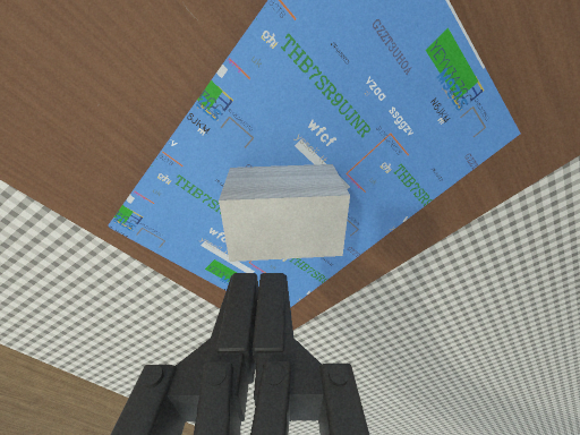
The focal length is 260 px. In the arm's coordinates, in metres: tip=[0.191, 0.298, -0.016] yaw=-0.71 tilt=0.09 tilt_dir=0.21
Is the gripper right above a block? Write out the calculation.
Block: pixel (283, 212)
Where the gripper would land: (263, 218)
Error right in the image: about 0.011 m
Error up in the image: about 0.003 m
Image right, in the arm's axes = (cos(yaw), sin(yaw)) = (cos(-0.71), sin(-0.71)) = (0.758, -0.652)
Image up, in the arm's axes = (-sin(yaw), cos(yaw)) = (0.652, 0.758)
Move = error right * image right + error up * image up = 0.011 * (0.758, -0.652) + 0.003 * (0.652, 0.758) = (0.010, -0.005) m
Goal = tip + move = (0.191, 0.298) + (0.010, -0.005) = (0.201, 0.293) m
Length of the move = sqrt(0.010^2 + (-0.005)^2) = 0.011 m
Lined up (within 0.02 m)? 0.011 < 0.02, so yes
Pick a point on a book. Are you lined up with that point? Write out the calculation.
Book: pixel (324, 107)
Where the gripper would land: (263, 218)
Error right in the image: about 0.037 m
Error up in the image: about 0.046 m
Image right, in the arm's axes = (cos(yaw), sin(yaw)) = (cos(-0.71), sin(-0.71)) = (0.758, -0.652)
Image up, in the arm's axes = (-sin(yaw), cos(yaw)) = (0.652, 0.758)
Move = error right * image right + error up * image up = 0.037 * (0.758, -0.652) + 0.046 * (0.652, 0.758) = (0.058, 0.011) m
Goal = tip + move = (0.191, 0.298) + (0.058, 0.011) = (0.249, 0.309) m
Length of the move = sqrt(0.058^2 + 0.011^2) = 0.059 m
Lined up (within 0.02 m)? 0.059 >= 0.02, so no
